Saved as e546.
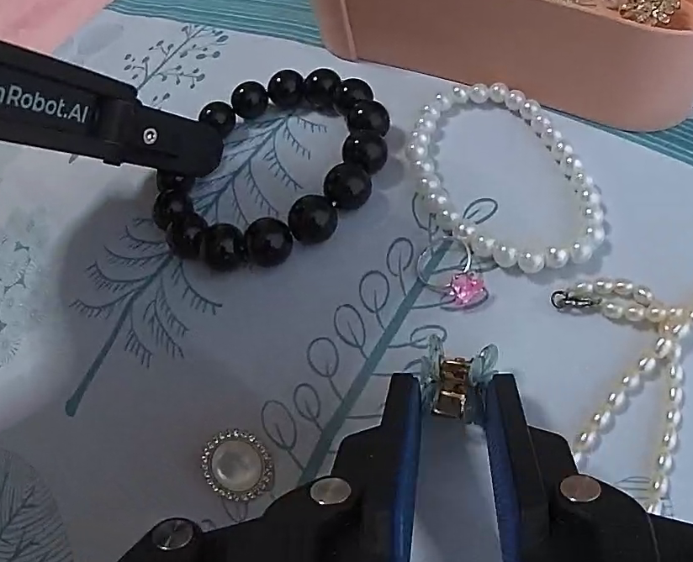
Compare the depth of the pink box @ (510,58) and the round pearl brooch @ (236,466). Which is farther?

the pink box

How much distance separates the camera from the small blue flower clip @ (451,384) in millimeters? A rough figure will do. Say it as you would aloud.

one hundred twenty-six millimetres

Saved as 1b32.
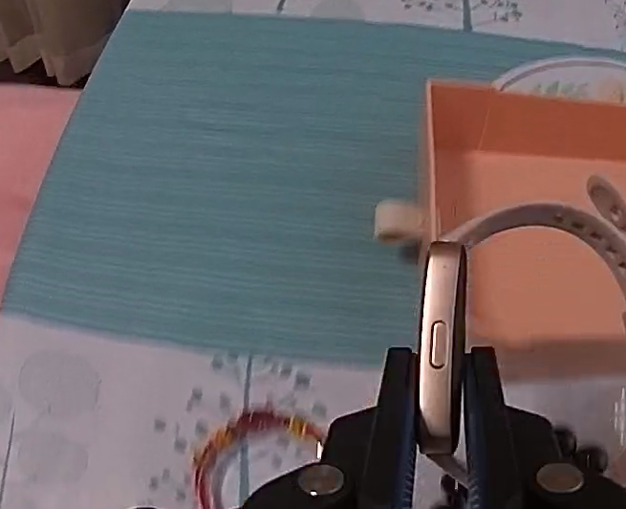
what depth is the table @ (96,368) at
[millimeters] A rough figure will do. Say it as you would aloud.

two hundred fifty-eight millimetres

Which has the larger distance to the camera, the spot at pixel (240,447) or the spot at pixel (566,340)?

the spot at pixel (240,447)

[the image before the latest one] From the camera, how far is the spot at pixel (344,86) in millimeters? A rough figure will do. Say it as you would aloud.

one hundred eighty-three millimetres

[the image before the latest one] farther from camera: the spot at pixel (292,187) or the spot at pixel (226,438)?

the spot at pixel (292,187)

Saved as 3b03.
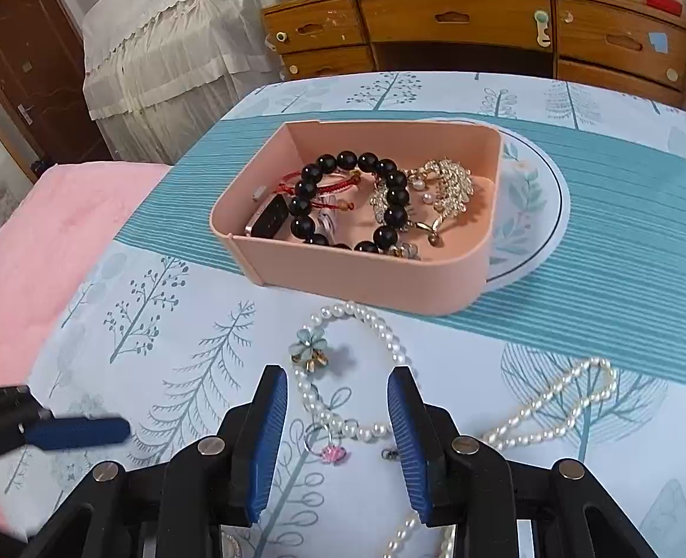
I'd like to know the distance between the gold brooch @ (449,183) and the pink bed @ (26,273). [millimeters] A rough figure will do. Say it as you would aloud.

one thousand sixty-nine millimetres

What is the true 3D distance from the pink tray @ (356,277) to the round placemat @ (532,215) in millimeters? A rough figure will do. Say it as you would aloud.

one hundred thirty-two millimetres

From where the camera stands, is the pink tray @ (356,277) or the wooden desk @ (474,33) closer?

the pink tray

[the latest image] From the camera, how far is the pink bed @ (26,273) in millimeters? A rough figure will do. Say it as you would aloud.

seven hundred sixteen millimetres

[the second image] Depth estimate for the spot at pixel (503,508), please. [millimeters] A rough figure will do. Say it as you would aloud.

seventy-two millimetres

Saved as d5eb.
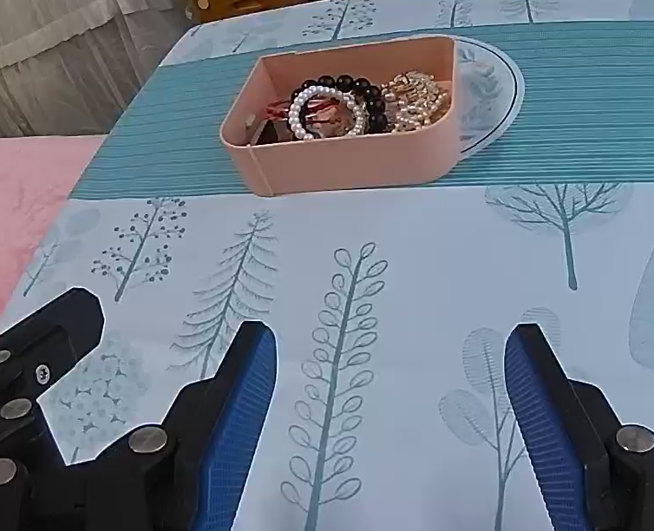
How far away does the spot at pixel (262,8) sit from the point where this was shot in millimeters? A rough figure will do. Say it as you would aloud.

one thousand two hundred five millimetres

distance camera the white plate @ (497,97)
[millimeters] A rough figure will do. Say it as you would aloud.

four hundred one millimetres

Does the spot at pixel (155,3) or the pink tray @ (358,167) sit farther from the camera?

the spot at pixel (155,3)

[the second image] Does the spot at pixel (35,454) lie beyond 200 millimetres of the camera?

yes

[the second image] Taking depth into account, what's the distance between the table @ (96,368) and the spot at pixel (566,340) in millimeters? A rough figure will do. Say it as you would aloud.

two hundred four millimetres

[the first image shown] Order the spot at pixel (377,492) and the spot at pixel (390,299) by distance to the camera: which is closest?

the spot at pixel (377,492)

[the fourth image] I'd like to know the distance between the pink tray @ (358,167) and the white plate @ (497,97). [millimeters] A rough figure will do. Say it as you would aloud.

one hundred forty millimetres

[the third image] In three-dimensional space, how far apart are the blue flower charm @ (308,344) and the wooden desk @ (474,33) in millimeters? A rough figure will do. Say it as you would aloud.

eight hundred sixty-five millimetres

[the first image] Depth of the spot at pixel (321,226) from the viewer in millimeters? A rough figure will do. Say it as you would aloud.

one hundred fifty-seven millimetres

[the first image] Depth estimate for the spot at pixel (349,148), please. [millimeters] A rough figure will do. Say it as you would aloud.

one hundred sixty-seven millimetres

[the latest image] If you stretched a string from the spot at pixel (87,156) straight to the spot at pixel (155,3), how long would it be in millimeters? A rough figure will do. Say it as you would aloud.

six hundred seventy millimetres

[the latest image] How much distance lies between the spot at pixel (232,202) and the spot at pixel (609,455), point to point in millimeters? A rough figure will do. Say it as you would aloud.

three hundred seventy-one millimetres

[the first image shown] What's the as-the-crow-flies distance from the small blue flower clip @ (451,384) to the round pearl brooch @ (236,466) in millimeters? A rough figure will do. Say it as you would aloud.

sixty-three millimetres

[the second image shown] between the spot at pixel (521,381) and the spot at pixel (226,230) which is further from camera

the spot at pixel (226,230)

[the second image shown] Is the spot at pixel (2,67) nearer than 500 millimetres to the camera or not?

no

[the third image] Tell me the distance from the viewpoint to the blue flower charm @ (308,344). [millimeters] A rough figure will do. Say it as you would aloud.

two hundred five millimetres

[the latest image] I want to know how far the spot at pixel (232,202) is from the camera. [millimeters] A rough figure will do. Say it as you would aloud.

four hundred thirteen millimetres

